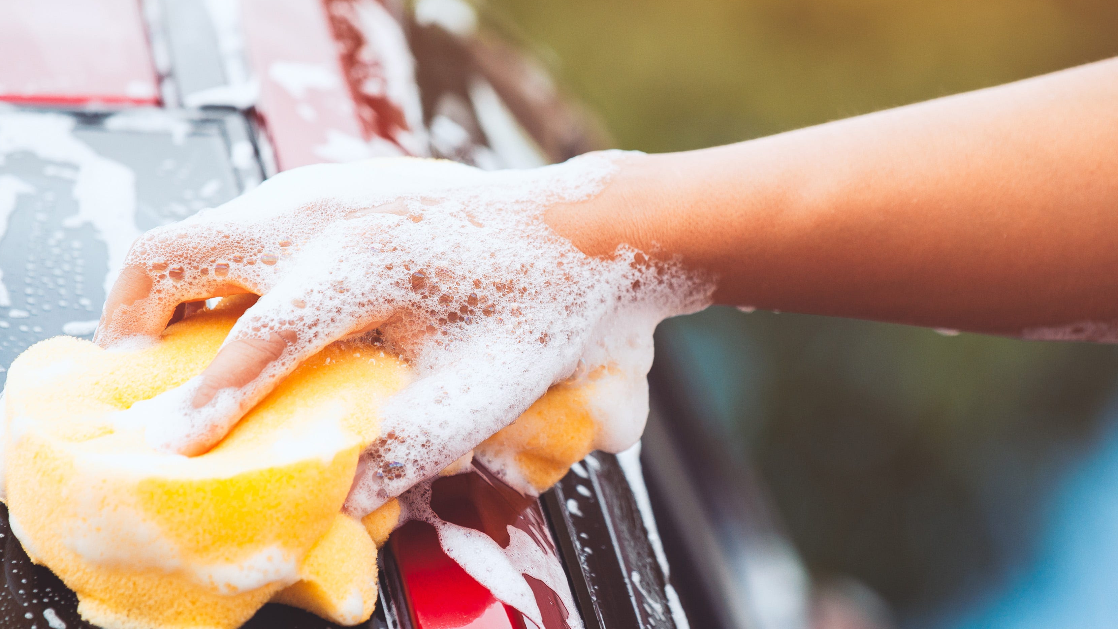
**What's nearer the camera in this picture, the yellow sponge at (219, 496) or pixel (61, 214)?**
the yellow sponge at (219, 496)

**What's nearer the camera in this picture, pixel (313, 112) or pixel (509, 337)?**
pixel (509, 337)

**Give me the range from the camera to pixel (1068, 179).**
559 mm

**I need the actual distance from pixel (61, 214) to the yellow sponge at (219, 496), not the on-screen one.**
163 mm

